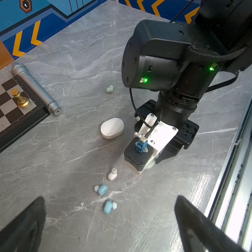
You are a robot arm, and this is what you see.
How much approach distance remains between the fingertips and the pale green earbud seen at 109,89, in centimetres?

35.3 cm

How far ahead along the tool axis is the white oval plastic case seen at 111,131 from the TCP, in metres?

0.232 m

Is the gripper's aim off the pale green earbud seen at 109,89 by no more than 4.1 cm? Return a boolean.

true

